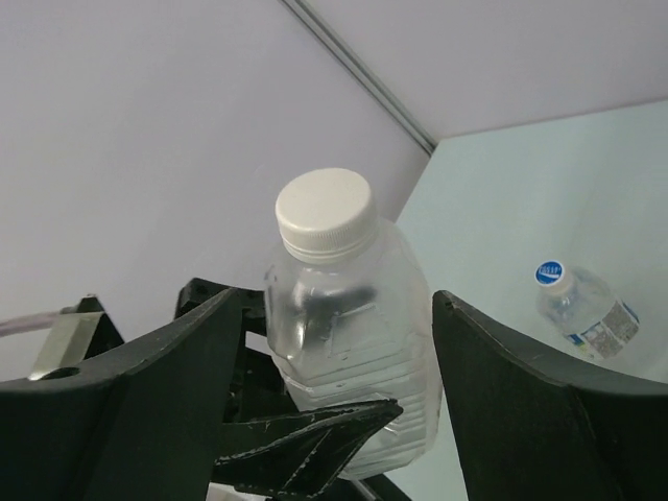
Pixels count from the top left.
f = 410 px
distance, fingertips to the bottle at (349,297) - 1.7 cm
